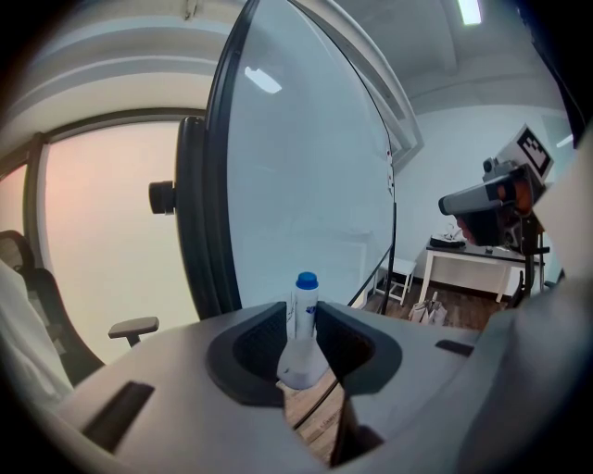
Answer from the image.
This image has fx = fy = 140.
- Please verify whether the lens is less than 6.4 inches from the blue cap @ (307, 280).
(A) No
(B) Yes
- B
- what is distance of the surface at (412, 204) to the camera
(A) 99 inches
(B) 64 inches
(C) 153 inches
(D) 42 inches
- B
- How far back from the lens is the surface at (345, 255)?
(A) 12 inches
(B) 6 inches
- A
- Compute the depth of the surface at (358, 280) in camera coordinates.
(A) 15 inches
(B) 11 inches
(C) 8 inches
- A
